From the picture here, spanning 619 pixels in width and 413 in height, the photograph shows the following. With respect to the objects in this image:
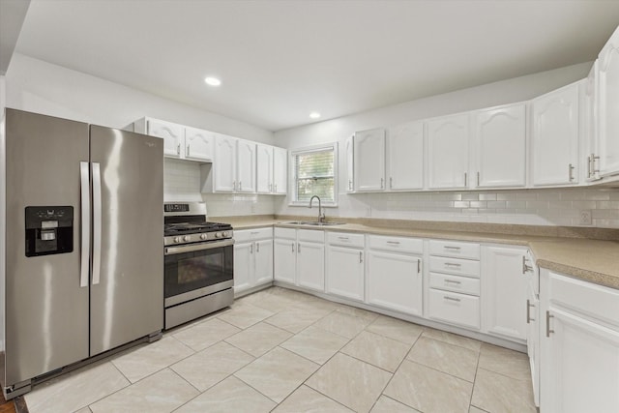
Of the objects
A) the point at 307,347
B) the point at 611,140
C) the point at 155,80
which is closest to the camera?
the point at 611,140

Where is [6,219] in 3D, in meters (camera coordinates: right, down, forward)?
(-1.89, 0.08, 1.72)

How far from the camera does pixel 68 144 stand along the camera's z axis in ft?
6.45

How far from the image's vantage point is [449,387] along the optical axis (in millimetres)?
1879

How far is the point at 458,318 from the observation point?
8.41ft

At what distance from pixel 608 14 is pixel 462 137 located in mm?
1213

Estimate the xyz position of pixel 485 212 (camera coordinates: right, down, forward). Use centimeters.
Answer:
(187, 6, 295)

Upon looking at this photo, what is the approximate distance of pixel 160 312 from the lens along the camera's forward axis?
251cm

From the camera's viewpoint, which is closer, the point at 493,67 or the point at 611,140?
the point at 611,140

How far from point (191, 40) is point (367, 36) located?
54.5 inches

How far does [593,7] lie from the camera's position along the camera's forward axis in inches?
71.1

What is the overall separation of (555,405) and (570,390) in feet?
0.46

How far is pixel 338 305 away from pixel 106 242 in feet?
8.14

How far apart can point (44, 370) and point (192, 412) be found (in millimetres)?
1120

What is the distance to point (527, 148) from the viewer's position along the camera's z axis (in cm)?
248

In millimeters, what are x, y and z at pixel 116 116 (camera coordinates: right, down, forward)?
(-2080, -970, 2982)

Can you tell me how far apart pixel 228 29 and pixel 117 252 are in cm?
195

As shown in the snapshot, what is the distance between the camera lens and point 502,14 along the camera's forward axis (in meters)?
1.90

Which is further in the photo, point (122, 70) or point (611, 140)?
point (122, 70)

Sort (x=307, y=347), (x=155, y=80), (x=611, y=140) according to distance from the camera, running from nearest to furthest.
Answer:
(x=611, y=140), (x=307, y=347), (x=155, y=80)

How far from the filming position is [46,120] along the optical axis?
1.88 m

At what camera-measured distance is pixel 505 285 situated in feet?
7.69
